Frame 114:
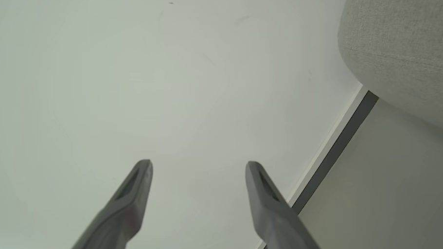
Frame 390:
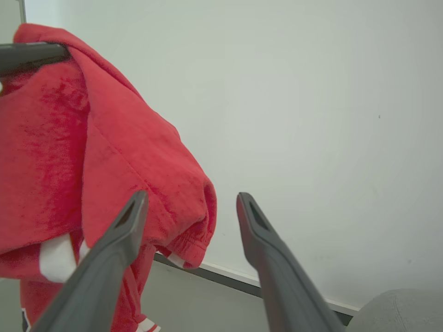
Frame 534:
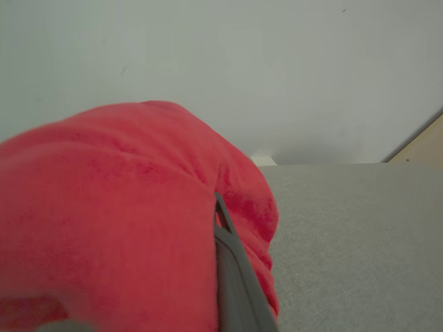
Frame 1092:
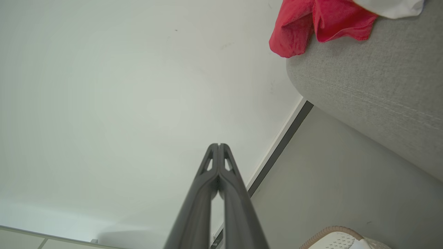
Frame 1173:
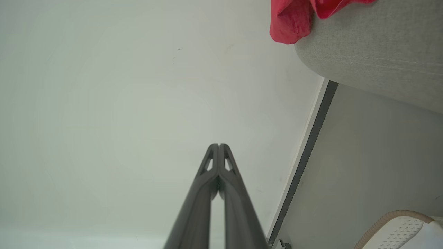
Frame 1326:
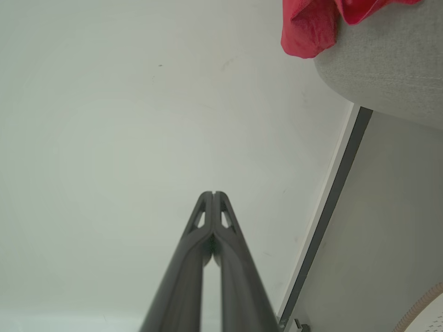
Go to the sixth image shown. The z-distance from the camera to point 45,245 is 73.8 centimetres.
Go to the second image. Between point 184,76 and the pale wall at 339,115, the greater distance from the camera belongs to point 184,76.
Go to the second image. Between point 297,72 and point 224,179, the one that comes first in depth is point 297,72.
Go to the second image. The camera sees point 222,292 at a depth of 74.2 centimetres.
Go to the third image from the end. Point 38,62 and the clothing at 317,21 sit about 79.8 centimetres from each other.
